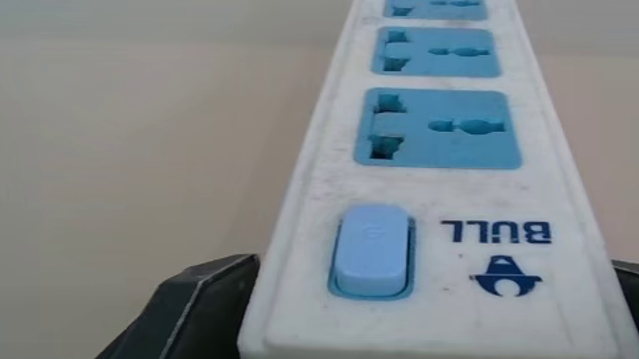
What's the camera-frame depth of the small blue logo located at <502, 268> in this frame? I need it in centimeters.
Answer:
7.9cm
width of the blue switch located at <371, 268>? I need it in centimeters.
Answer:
1.1cm
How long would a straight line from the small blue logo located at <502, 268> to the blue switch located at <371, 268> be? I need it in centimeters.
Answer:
2.0cm
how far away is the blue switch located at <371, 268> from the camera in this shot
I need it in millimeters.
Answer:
75mm
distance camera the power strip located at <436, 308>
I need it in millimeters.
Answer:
74mm
